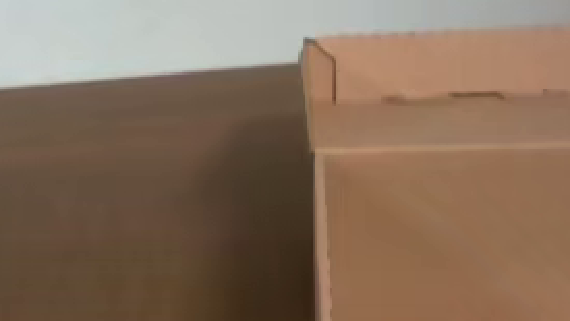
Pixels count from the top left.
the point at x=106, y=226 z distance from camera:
42 cm.
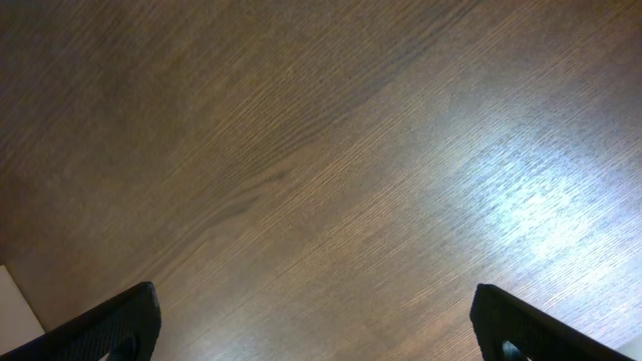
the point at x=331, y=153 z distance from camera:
29 cm.
